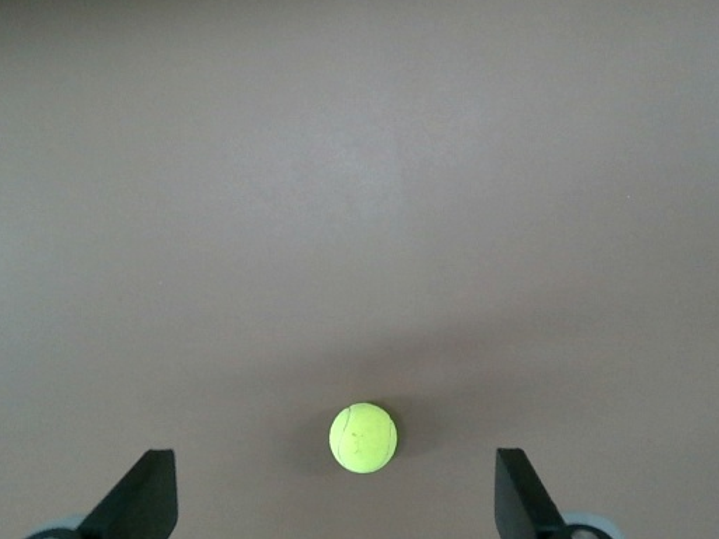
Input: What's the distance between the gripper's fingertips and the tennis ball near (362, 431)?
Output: 35.9 centimeters
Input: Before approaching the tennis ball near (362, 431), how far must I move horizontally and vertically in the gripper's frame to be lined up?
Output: right by 0.1 centimeters / down by 13.3 centimeters
